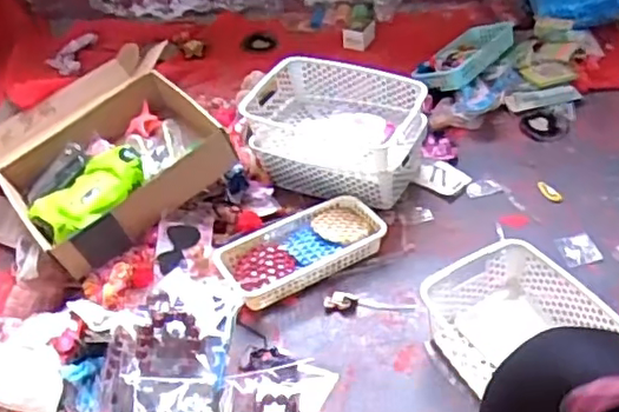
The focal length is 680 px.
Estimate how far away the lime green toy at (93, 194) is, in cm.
110.8
